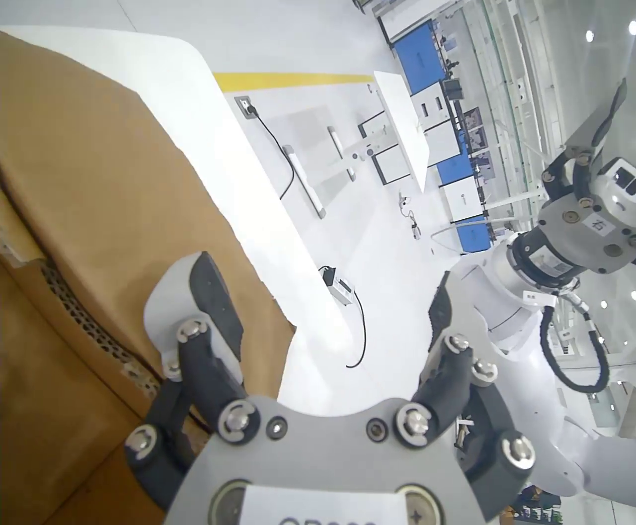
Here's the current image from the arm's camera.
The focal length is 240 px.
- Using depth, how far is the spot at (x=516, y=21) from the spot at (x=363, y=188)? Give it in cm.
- 519.2 centimetres
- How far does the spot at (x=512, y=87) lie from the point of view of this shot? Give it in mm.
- 4352 millimetres
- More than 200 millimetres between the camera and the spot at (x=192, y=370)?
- no
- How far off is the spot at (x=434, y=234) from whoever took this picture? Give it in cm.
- 391.5 centimetres
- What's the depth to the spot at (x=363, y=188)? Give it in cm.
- 228.5 centimetres
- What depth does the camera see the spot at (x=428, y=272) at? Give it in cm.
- 334.7 centimetres
